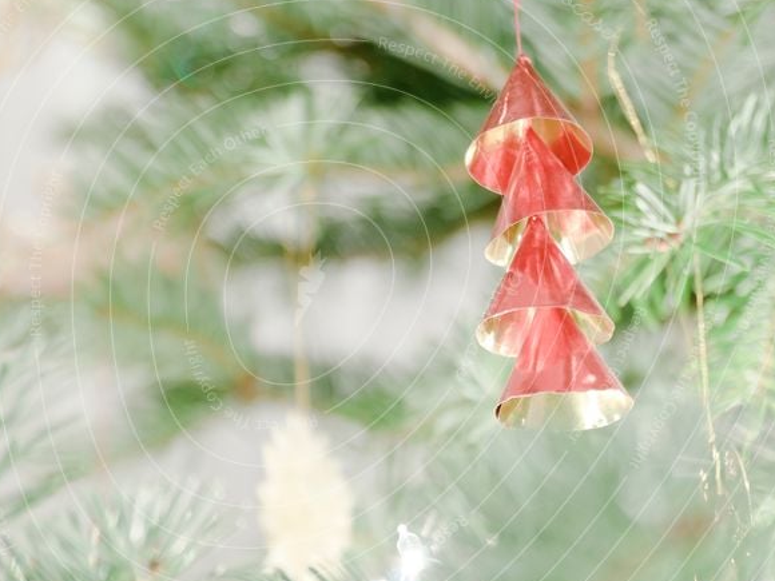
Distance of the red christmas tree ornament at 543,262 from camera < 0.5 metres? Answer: Yes.
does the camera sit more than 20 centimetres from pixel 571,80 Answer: Yes.
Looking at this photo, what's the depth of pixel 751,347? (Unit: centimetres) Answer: 39.0 centimetres.
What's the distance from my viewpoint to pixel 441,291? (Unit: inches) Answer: 15.6 inches.
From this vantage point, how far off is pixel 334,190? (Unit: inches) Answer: 15.7 inches.
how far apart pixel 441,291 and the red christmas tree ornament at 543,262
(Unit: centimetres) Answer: 4.6 centimetres.
